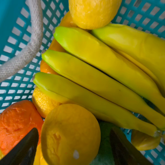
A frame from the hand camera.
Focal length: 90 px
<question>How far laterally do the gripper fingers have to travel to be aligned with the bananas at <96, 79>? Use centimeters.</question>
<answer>Something like 3.0 centimeters to the right.</answer>
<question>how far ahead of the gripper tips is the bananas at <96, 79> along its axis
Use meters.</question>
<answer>0.046 meters.</answer>
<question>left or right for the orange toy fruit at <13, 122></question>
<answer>Left!</answer>
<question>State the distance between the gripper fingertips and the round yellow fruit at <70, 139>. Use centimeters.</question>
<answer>Approximately 1.9 centimeters.</answer>
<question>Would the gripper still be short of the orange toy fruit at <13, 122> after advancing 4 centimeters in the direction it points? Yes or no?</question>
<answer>no</answer>
